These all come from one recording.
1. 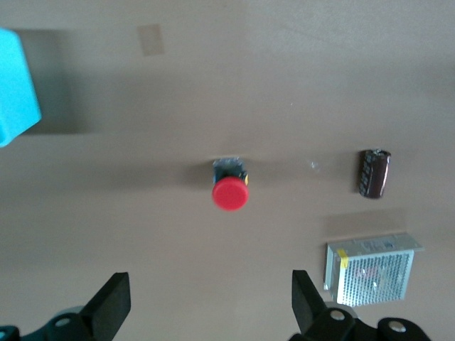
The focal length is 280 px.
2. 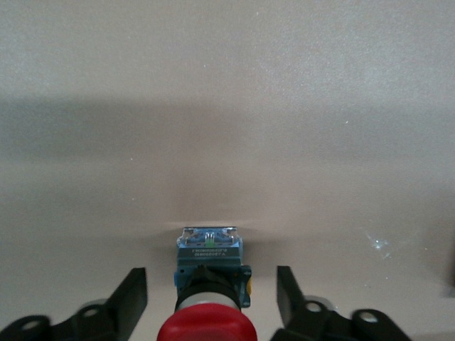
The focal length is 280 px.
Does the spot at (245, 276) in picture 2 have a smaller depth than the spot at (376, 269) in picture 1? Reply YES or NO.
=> YES
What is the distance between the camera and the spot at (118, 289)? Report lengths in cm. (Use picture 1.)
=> 13.4 centimeters
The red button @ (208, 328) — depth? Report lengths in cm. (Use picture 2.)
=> 9.6 centimeters
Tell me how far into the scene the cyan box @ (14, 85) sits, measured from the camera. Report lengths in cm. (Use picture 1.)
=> 27.0 centimeters
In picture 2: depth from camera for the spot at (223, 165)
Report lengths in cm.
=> 16.0 centimeters
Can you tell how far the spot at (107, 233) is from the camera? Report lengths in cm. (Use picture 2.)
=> 16.5 centimeters
